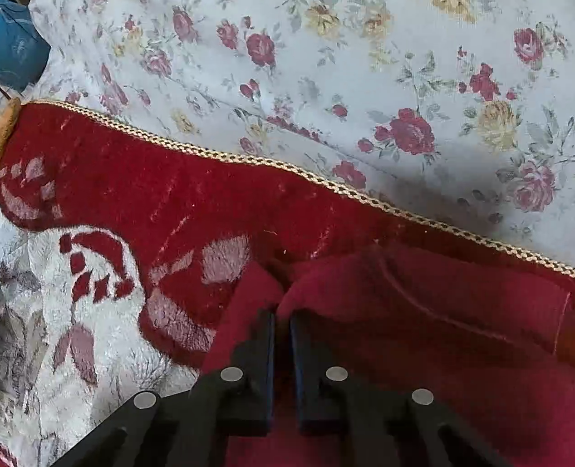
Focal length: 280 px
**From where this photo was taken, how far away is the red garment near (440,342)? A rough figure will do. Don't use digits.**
one hundred eight millimetres

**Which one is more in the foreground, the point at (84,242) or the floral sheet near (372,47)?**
the floral sheet near (372,47)

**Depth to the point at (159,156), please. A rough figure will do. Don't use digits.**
two hundred twenty-two millimetres

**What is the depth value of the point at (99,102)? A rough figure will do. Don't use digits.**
two hundred forty-two millimetres

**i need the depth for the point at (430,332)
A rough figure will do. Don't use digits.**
one hundred ten millimetres

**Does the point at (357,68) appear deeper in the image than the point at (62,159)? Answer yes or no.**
no

